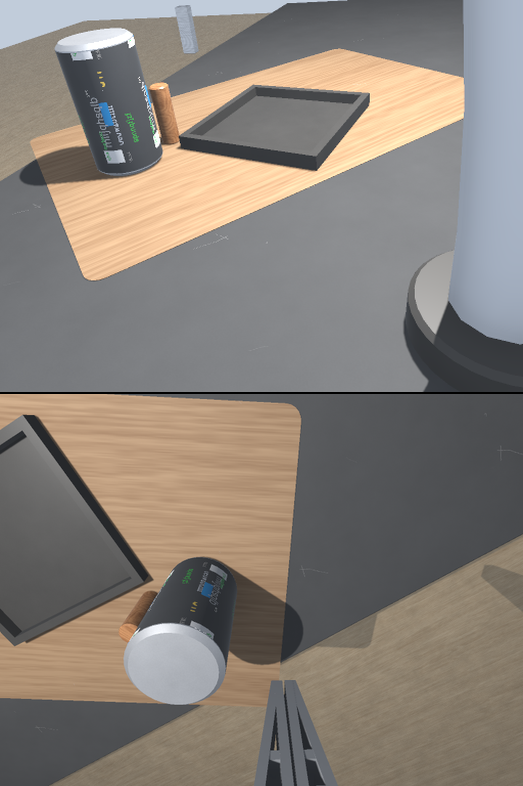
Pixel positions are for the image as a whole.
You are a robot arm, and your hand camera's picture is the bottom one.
how far behind the can at pixel (185, 634), depth-wise, is the point at (351, 633)?
[a] 544 millimeters
[b] 1865 millimeters
[c] 1007 millimeters
[d] 294 millimeters
=> c
What's the camera depth reading for the point at (164, 607)?
[a] 141 millimeters
[b] 230 millimeters
=> b
If I'm looking through this camera, how far away is the tray at pixel (52, 538)?
[a] 494 millimeters
[b] 305 millimeters
=> b
Next: the point at (135, 466) or the point at (448, 613), which is closer to the camera?
[a] the point at (135, 466)
[b] the point at (448, 613)
=> a
Need to know if the point at (3, 600) is further from the camera than the cylinder at pixel (137, 615).
[a] Yes
[b] No
=> a
So how far is the point at (3, 600) from the tray at pixel (52, 538)?
[a] 58 millimeters
[b] 89 millimeters
[c] 38 millimeters
[d] 137 millimeters
=> b
What's the distance from my viewpoint to the point at (451, 698)?
[a] 3238 millimeters
[b] 1347 millimeters
[c] 5019 millimeters
[d] 2089 millimeters
=> b
